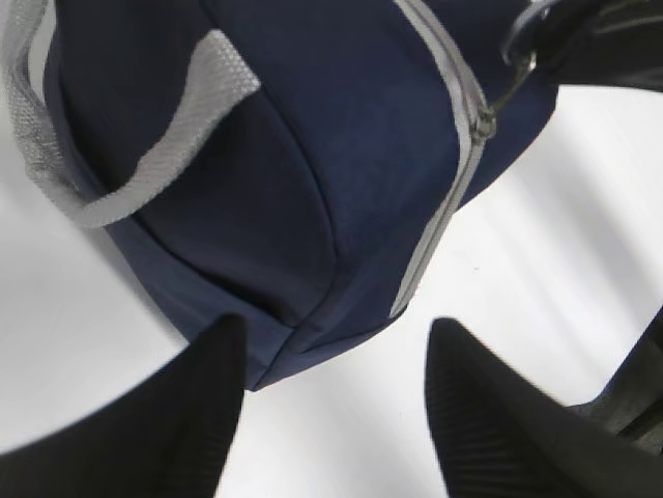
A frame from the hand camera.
(1) Judging from the image, how far is the spot at (442, 404) from the spot at (59, 377)? Use centimetres.
Solution: 28.4
(2) Judging from the image, how far is the spot at (551, 385) from the spot at (535, 404)? Use centimetres.
Solution: 41.5
(3) Judging from the image, how far is the spot at (633, 331) from the spot at (326, 412)? Use centimetres.
Solution: 33.1
(4) Say the depth of the spot at (535, 404). Use centimetres.
Solution: 8.2
(5) What is the depth value of the spot at (442, 404)? Use centimetres.
Solution: 10.7
(6) Give me the range from the camera to the spot at (633, 331). Use centimetres.
Solution: 50.7
